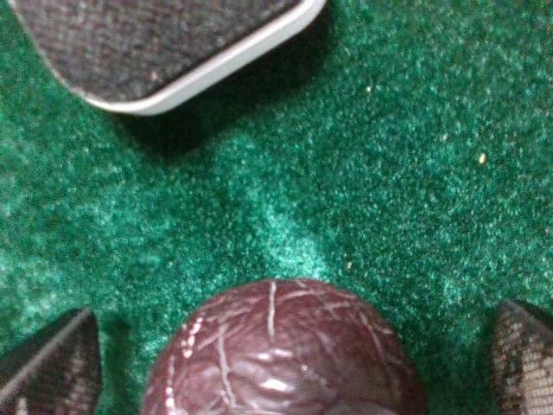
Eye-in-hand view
<question>How far from the point at (x=339, y=108) is the dark maroon ball at (x=285, y=354)?
(1) 0.060 metres
(2) 0.029 metres
(3) 0.127 metres
(4) 0.014 metres</question>
<answer>1</answer>
<question>Now find how far the point at (x=247, y=394) is from the point at (x=104, y=206).
(1) 0.014 metres
(2) 0.064 metres
(3) 0.136 metres
(4) 0.030 metres</question>
<answer>2</answer>
<question>does the point at (x=247, y=394) sit closer to the lens than the point at (x=196, y=191) does
(1) No
(2) Yes</question>
<answer>2</answer>
<question>What distance separates the dark maroon ball at (x=285, y=354) from the camera?
(1) 0.208 metres
(2) 0.062 metres
(3) 0.093 metres
(4) 0.139 metres</question>
<answer>3</answer>
<question>Is the camera more than 0.06 metres away from the point at (x=339, y=108)?
(1) Yes
(2) No</question>
<answer>1</answer>
<question>Tell me the distance between the camera and the point at (x=408, y=364).
(1) 0.237 metres
(2) 0.158 metres
(3) 0.105 metres
(4) 0.070 metres</question>
<answer>3</answer>
<question>How far does the point at (x=523, y=368) lie from the point of view of this shot?
(1) 0.030 metres
(2) 0.055 metres
(3) 0.017 metres
(4) 0.100 metres</question>
<answer>4</answer>
